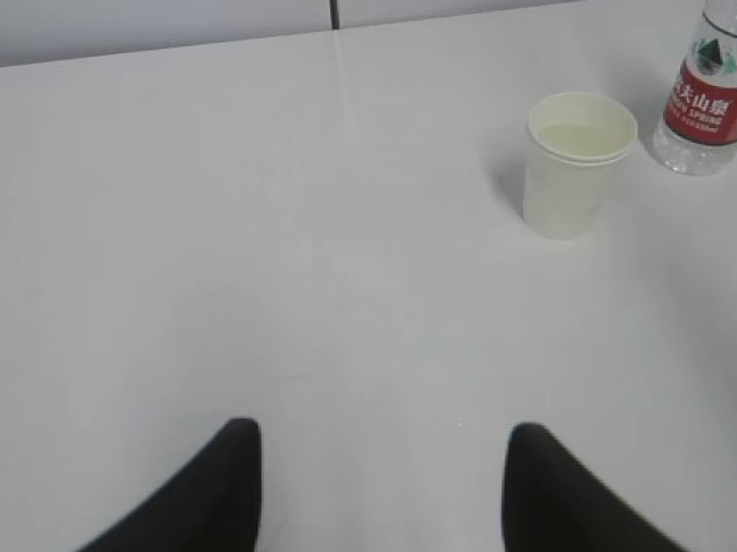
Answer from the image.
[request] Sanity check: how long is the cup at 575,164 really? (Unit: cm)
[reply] From one end to the other, the cup at 575,164 is roughly 9.9 centimeters.
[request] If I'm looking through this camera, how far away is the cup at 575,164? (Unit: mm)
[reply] In this image, the depth of the cup at 575,164 is roughly 405 millimeters.
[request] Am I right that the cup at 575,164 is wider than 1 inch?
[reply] yes
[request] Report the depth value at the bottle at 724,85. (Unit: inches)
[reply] From the viewpoint of this photo, the bottle at 724,85 is 17.9 inches away.
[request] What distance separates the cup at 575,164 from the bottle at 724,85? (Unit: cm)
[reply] A string stretched from the cup at 575,164 to the bottle at 724,85 would measure 14.4 centimeters.
